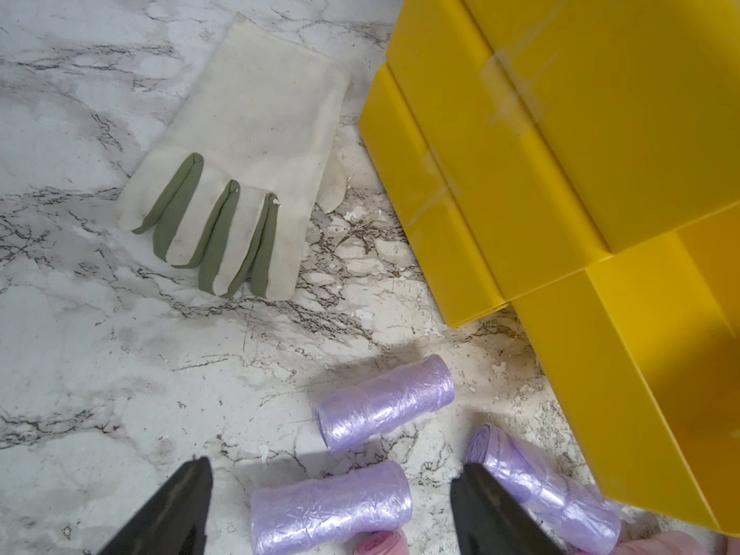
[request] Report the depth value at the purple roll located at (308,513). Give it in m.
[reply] About 0.216 m.
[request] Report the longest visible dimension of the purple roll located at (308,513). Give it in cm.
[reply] About 9.9 cm.
